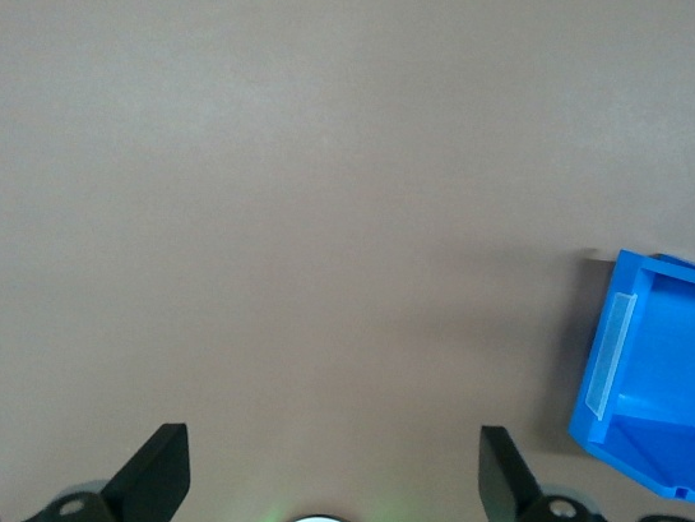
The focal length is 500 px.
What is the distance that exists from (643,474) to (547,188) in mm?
340

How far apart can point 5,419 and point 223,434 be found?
0.310 meters

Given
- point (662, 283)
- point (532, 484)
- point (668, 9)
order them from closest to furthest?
point (532, 484) → point (668, 9) → point (662, 283)

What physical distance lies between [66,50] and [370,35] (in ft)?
1.187

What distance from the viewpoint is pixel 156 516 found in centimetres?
13.0

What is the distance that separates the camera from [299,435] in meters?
0.672

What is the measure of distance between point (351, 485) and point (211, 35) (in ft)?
1.991

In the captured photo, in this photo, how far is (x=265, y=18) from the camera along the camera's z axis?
57.6 cm

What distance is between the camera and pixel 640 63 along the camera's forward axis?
554 millimetres

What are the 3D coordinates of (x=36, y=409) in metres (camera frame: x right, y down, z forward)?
(-0.433, 0.206, 0.695)

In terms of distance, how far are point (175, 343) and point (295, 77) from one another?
374mm

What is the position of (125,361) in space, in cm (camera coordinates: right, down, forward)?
(-29.8, 13.6, 67.1)

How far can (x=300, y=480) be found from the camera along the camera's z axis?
68.5cm

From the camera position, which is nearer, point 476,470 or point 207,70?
point 207,70

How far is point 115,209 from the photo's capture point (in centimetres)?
63.3

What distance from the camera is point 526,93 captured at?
22.44 inches

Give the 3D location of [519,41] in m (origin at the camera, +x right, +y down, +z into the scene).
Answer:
(0.197, -0.251, 0.560)

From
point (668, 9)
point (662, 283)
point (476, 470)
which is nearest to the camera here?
point (668, 9)

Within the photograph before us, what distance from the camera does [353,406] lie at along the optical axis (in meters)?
0.658

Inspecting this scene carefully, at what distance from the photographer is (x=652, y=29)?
0.547 metres

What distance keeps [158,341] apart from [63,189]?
226 mm

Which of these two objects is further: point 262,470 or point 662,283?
point 262,470

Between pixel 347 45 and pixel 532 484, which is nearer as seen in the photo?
pixel 532 484
